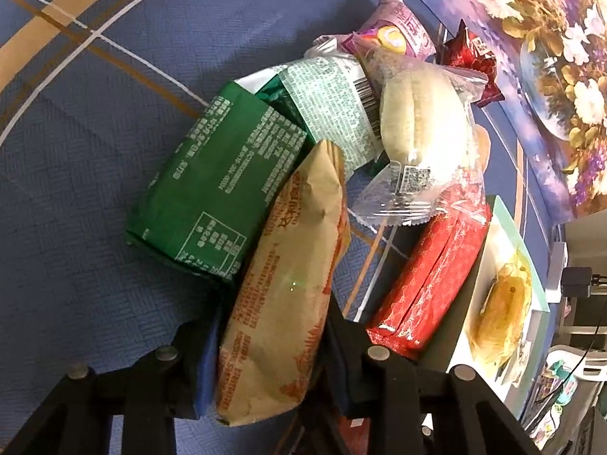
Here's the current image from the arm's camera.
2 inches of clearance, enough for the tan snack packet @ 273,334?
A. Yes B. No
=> A
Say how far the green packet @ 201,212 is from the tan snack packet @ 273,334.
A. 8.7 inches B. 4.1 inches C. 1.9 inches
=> C
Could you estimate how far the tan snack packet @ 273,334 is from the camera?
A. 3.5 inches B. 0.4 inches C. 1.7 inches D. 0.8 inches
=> A
